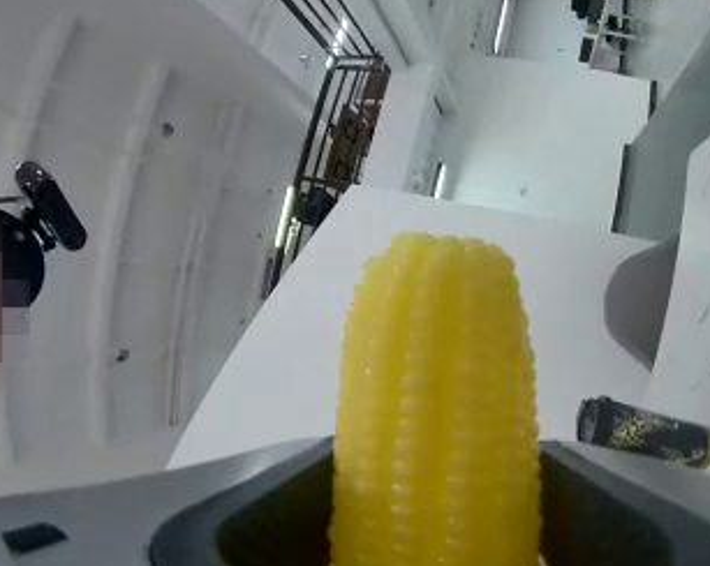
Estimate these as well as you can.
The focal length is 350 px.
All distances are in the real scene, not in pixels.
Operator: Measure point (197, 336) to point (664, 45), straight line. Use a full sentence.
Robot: The real-world distance between point (197, 336) and point (664, 45) is approximately 26.1 ft.
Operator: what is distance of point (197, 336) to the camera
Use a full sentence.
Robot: The distance from the camera to point (197, 336) is 19.3 ft.
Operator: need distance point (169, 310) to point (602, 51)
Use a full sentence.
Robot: A straight line from point (169, 310) to point (602, 51) would be 26.3 ft long.
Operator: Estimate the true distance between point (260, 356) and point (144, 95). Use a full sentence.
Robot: A string stretched from point (260, 356) to point (144, 95) would measure 13.9 ft.
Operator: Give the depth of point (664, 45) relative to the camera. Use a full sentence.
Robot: From where the picture was taken, point (664, 45) is about 8.5 ft away.
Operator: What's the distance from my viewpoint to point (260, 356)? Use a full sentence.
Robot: Point (260, 356) is at a depth of 6.6 ft.
